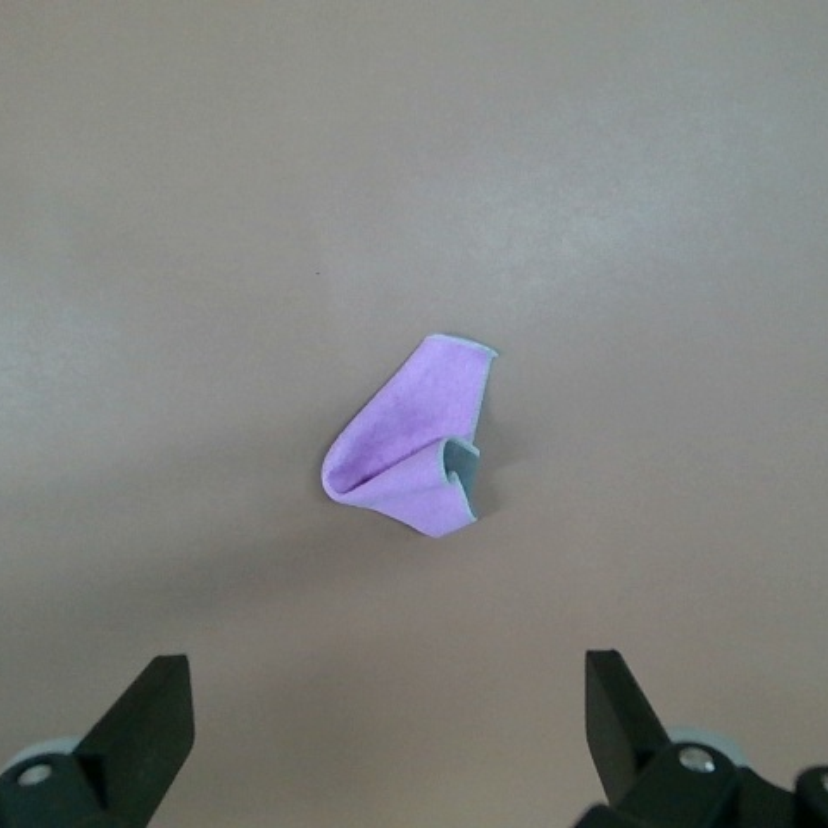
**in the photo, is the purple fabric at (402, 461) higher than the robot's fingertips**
yes

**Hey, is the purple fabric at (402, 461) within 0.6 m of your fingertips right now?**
yes

